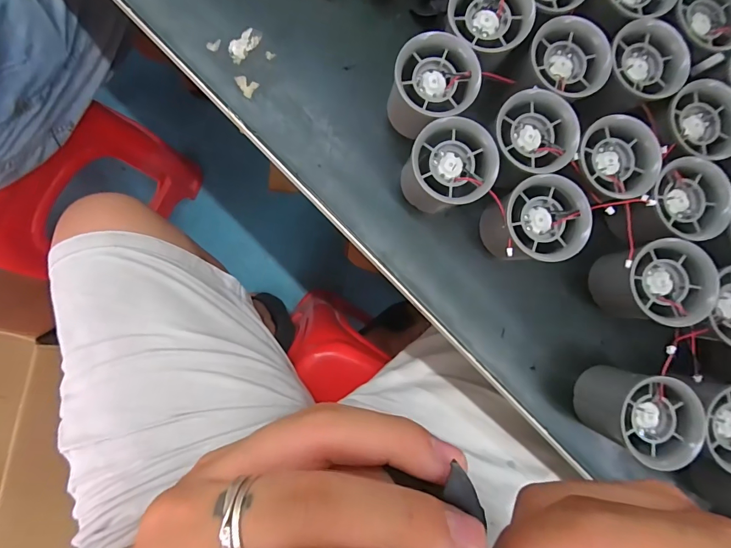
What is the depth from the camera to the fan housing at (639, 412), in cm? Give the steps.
Edges: (583, 371), (701, 451)
Physical span parallel to the image plane ~ 9.8 cm
Span in pixels = sqrt((701 - 583)**2 + (451 - 371)**2) = 143 px
Focal length ~ 380 px
Depth = focal length * physical span / span in pixels = 380 * 9.8 / 143 = 26.0 cm
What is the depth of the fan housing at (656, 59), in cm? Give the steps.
Edges: (651, 18), (651, 101)
Physical span parallel to the image plane ~ 5.7 cm
Span in pixels = 101 - 18 = 83 px
Depth = focal length * physical span / span in pixels = 380 * 5.7 / 83 = 26.1 cm
